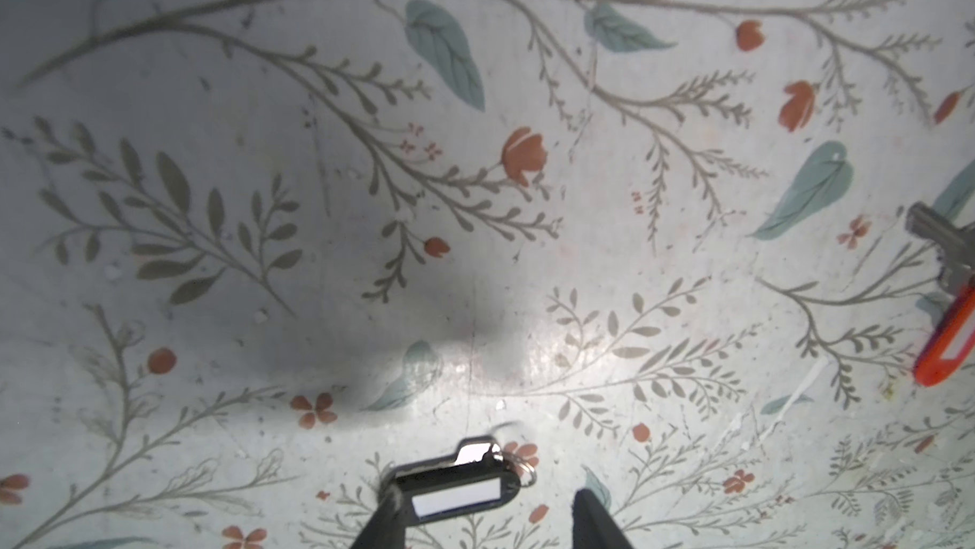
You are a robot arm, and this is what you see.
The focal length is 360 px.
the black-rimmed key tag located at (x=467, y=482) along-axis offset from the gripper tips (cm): 2.3
